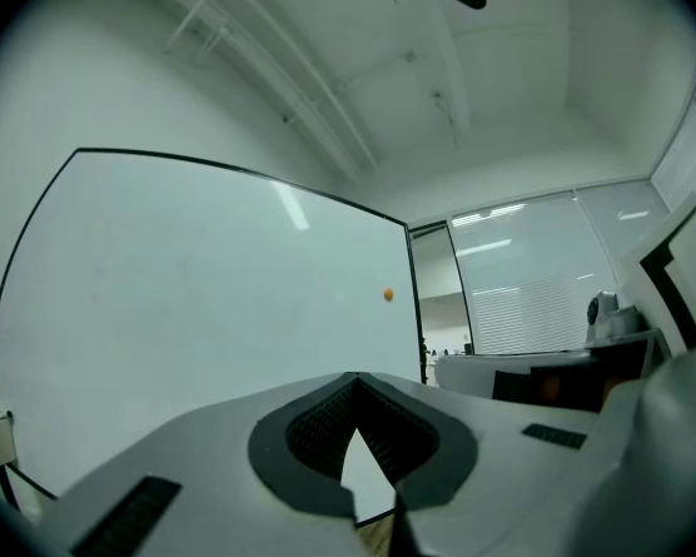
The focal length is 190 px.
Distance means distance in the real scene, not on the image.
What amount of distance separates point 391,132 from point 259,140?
4.951 feet

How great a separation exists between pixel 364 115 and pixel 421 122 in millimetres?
657

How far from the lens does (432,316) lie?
2.328 meters

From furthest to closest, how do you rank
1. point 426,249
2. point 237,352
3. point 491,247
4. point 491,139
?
point 426,249
point 491,139
point 491,247
point 237,352

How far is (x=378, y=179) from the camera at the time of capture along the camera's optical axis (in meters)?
2.124

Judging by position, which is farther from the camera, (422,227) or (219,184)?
(422,227)

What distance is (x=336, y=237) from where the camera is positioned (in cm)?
48.7

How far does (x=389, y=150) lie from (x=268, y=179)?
2.324m

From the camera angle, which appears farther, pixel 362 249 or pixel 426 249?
pixel 426 249

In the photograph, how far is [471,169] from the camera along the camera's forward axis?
60.50 inches

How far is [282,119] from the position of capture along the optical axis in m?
1.590

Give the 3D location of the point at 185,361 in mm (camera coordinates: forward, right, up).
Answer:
(249, -275, -138)

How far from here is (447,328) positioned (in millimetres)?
2134

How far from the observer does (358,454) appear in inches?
12.41

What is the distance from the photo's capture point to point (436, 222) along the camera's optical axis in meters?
1.615

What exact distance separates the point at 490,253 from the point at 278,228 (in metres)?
1.592

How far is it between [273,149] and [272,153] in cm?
5.6

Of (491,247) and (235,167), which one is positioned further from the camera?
(491,247)

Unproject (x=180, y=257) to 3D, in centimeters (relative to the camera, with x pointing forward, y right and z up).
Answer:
(29.5, -32.0, 4.2)

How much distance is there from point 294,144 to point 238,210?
1.894 m

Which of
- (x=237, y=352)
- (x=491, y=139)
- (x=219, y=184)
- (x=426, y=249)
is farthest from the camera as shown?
(x=426, y=249)

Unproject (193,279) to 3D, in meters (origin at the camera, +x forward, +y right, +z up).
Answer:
(0.296, -0.287, -0.001)

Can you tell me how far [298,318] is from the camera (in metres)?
0.372
